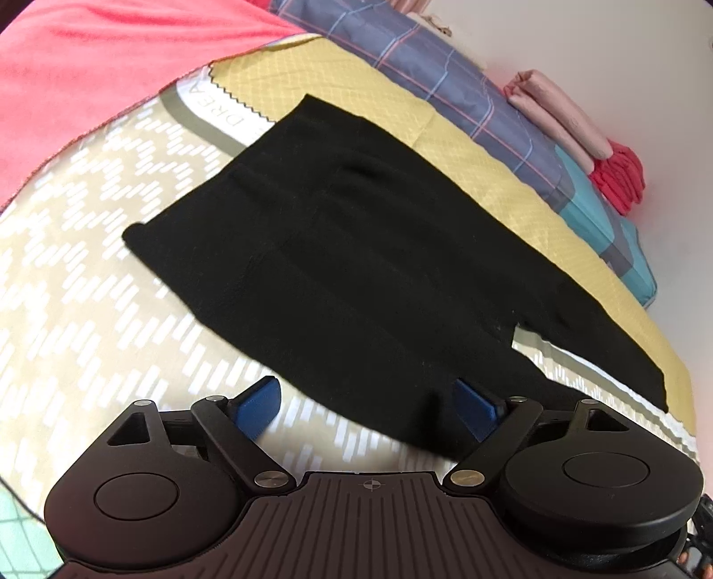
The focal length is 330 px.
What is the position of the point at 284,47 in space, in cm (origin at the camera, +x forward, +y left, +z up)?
(32.7, 10.9, 32.7)

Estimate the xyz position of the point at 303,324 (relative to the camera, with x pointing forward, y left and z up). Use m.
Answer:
(0.178, 0.036, -0.012)

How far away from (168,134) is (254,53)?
177 mm

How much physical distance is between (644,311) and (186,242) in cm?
87.1

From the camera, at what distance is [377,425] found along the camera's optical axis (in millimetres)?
175

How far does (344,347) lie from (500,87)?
5.065 ft

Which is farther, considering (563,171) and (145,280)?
(563,171)

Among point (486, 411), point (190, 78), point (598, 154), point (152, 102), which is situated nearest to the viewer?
point (486, 411)

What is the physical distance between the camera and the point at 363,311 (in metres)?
0.200

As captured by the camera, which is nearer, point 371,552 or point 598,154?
point 371,552

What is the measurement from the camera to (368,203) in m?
0.263

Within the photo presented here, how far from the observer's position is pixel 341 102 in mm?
334

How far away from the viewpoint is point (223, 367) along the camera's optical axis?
0.484 ft

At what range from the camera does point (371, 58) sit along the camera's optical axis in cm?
72.3

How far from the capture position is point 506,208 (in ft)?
1.368

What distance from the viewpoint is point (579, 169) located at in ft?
3.634

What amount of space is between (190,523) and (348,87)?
0.434 m

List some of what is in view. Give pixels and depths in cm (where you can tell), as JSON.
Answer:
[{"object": "plaid quilt", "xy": [424, 58], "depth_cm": 75.3}, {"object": "red blanket", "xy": [89, 58]}, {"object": "bed cover", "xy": [89, 288], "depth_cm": 12.4}]
